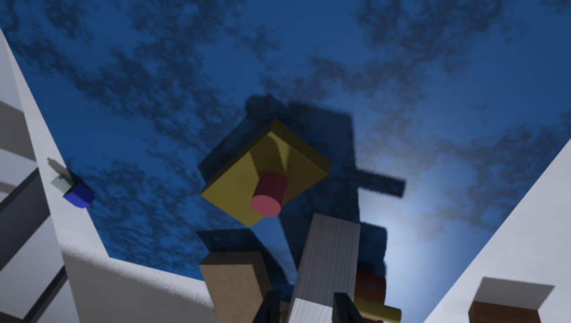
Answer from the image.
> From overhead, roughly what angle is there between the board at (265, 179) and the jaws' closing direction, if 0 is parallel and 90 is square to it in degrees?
53
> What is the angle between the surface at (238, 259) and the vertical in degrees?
21
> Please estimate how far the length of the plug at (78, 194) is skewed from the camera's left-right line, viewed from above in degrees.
54
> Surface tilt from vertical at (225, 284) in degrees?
69
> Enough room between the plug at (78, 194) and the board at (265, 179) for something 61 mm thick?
Yes
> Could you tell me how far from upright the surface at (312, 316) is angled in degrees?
90
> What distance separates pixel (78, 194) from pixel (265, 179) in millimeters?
186
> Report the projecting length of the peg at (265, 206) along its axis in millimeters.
22
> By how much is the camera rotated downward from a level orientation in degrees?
46
